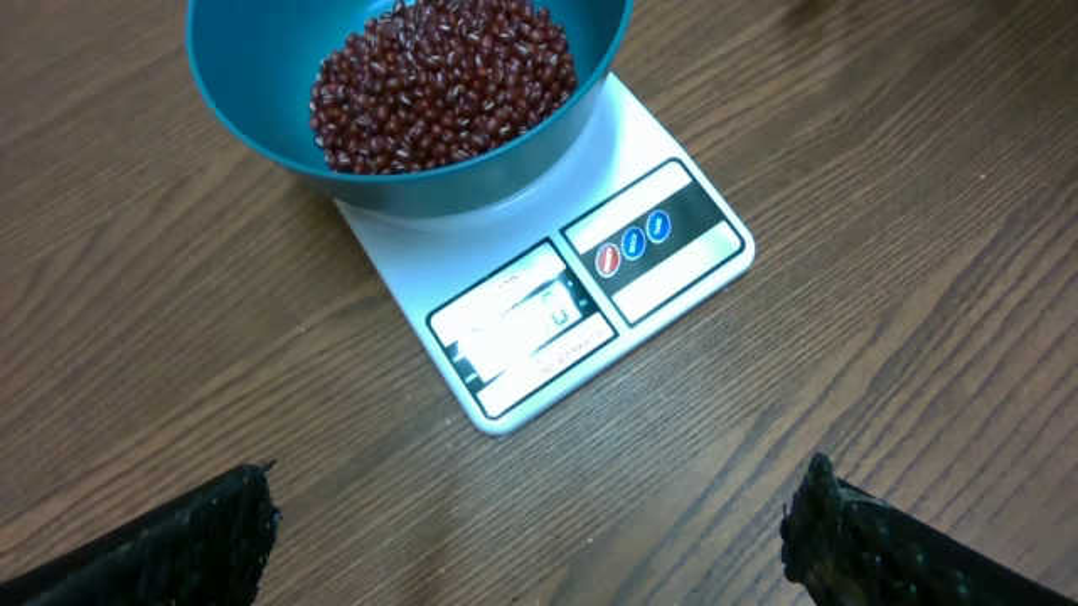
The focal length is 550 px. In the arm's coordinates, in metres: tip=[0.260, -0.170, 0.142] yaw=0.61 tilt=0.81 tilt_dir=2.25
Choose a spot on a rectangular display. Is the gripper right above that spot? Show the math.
Rectangular display: pixel (522, 325)
Where the gripper would land: (564, 503)
Error right in the picture ≈ -0.018 m
Error up in the picture ≈ 0.074 m
Picture right, in the arm's axes = (cos(yaw), sin(yaw)) = (cos(0.61), sin(0.61)) = (0.820, 0.573)
Picture up, in the arm's axes = (-sin(yaw), cos(yaw)) = (-0.573, 0.820)
Move = error right × picture right + error up × picture up = -0.018 × (0.820, 0.573) + 0.074 × (-0.573, 0.820) = (-0.057, 0.050) m
Goal = tip + move = (0.260, -0.170) + (-0.057, 0.050) = (0.203, -0.120) m
Distance to move = √((-0.057)² + 0.050²) = 0.076 m
Lined up (within 0.02 m)? 0.076 ≥ 0.02, so no
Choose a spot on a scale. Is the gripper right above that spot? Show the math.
Scale: pixel (536, 283)
Where the gripper would land: (564, 503)
Error right in the picture ≈ -0.012 m
Error up in the picture ≈ 0.093 m
Picture right, in the arm's axes = (cos(yaw), sin(yaw)) = (cos(0.61), sin(0.61)) = (0.820, 0.573)
Picture up, in the arm's axes = (-sin(yaw), cos(yaw)) = (-0.573, 0.820)
Move = error right × picture right + error up × picture up = -0.012 × (0.820, 0.573) + 0.093 × (-0.573, 0.820) = (-0.063, 0.069) m
Goal = tip + move = (0.260, -0.170) + (-0.063, 0.069) = (0.197, -0.101) m
Distance to move = √((-0.063)² + 0.069²) = 0.093 m
Lined up (within 0.02 m)? 0.093 ≥ 0.02, so no
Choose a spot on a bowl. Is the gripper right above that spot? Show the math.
Bowl: pixel (260, 41)
Where the gripper would land: (564, 503)
Error right in the picture ≈ -0.128 m
Error up in the picture ≈ 0.186 m
Picture right, in the arm's axes = (cos(yaw), sin(yaw)) = (cos(0.61), sin(0.61)) = (0.820, 0.573)
Picture up, in the arm's axes = (-sin(yaw), cos(yaw)) = (-0.573, 0.820)
Move = error right × picture right + error up × picture up = -0.128 × (0.820, 0.573) + 0.186 × (-0.573, 0.820) = (-0.212, 0.079) m
Goal = tip + move = (0.260, -0.170) + (-0.212, 0.079) = (0.048, -0.091) m
Distance to move = √((-0.212)² + 0.079²) = 0.226 m
Lined up (within 0.02 m)? 0.226 ≥ 0.02, so no
